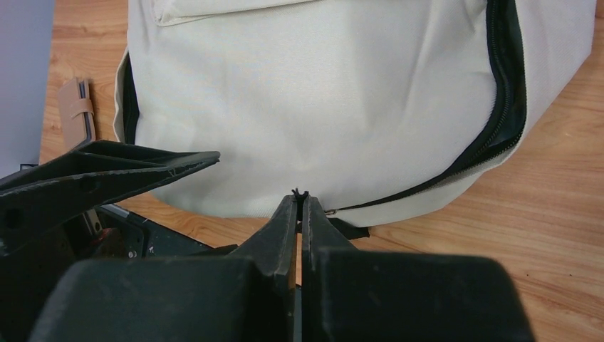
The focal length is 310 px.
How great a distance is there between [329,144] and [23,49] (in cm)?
65.3

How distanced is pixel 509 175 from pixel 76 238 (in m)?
0.291

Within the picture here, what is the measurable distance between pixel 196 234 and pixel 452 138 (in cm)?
29.5

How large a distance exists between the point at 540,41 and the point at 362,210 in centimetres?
15.3

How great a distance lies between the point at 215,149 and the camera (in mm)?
233

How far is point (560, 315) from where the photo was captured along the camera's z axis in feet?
0.660

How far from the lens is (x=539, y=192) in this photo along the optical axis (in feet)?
0.679

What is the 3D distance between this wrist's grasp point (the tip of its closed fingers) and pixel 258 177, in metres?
0.082

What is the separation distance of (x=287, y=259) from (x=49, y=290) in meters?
0.137

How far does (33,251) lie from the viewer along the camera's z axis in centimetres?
13.7

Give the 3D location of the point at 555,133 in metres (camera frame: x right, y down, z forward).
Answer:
(0.173, -0.024, 0.203)

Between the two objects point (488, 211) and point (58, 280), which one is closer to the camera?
point (58, 280)

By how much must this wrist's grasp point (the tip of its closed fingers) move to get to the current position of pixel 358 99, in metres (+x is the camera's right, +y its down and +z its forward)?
(0.046, -0.065, 0.055)

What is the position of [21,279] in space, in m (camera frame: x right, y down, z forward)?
(-0.118, 0.047, 0.128)

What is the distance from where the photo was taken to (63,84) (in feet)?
1.728

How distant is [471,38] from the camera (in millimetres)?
204

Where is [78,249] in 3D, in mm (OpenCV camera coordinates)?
(-135, 49, 186)

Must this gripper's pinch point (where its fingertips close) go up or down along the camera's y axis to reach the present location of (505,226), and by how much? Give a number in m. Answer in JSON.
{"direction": "down", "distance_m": 0.023}

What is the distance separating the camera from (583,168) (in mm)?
196

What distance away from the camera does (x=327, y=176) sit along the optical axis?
217 millimetres

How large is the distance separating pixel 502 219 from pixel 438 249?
0.164 ft

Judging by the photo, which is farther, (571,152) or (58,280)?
(571,152)

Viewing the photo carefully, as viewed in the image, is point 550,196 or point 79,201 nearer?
point 79,201

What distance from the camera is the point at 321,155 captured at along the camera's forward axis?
0.214 meters

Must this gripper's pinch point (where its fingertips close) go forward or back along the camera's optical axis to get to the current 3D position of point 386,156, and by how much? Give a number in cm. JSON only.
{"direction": "forward", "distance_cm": 6.0}
